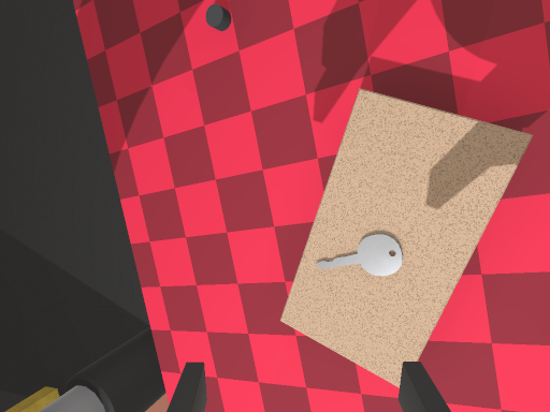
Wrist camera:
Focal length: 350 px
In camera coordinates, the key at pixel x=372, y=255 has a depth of 21.6 cm.
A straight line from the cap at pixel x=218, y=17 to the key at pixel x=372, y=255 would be 20.6 cm long.
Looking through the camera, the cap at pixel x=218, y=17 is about 26.1 cm away.
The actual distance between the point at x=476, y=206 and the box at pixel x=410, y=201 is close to 3.4 cm.
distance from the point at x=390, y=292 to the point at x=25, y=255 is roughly 196.2 cm
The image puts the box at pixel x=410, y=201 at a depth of 20.4 cm.
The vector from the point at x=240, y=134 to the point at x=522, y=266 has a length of 21.6 cm.
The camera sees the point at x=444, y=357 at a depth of 24.2 cm.
